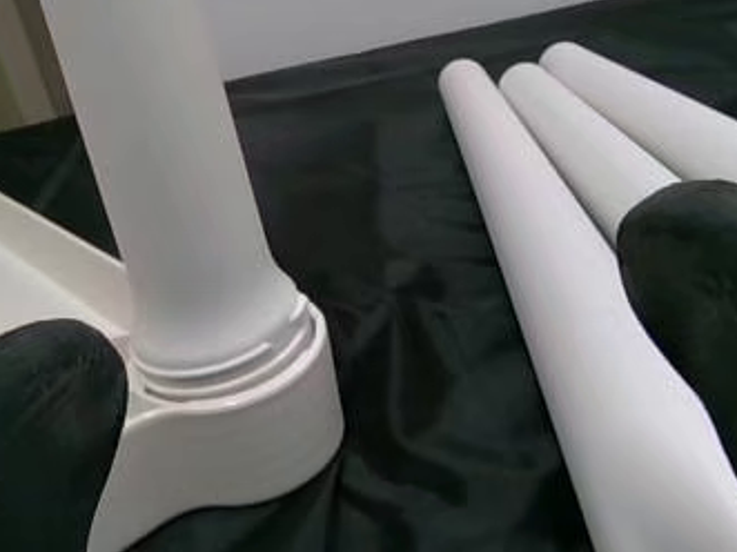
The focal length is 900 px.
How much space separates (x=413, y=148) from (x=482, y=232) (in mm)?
97

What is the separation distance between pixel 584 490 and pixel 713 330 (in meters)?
0.093

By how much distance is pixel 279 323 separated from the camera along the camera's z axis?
0.202m

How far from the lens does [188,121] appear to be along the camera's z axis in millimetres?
177

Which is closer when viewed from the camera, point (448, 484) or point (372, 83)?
point (448, 484)

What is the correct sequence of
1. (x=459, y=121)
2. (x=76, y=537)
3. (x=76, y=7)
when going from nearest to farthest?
(x=76, y=537) → (x=76, y=7) → (x=459, y=121)

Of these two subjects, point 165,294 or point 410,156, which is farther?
point 410,156

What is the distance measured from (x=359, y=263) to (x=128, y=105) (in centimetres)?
14.7

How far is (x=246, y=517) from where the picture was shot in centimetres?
20.2

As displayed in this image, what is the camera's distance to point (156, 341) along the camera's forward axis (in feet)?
0.643

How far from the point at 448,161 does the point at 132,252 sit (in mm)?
214

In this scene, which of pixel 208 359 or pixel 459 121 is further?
pixel 459 121

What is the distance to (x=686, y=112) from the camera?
305mm

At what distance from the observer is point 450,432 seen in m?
0.221

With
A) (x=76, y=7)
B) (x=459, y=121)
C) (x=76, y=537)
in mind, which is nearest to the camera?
(x=76, y=537)

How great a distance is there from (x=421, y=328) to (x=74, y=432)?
7.44 inches

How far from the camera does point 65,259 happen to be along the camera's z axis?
272 mm

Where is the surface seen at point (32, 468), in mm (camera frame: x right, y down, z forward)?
(-28, 16, 74)

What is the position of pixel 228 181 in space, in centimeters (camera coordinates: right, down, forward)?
(-3.0, -2.0, 18.7)

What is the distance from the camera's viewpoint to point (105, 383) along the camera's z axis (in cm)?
9.1

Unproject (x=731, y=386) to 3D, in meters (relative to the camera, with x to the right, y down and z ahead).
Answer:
(0.032, 0.010, 0.084)

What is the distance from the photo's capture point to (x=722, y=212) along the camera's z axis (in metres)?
0.088

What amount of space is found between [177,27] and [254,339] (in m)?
0.068
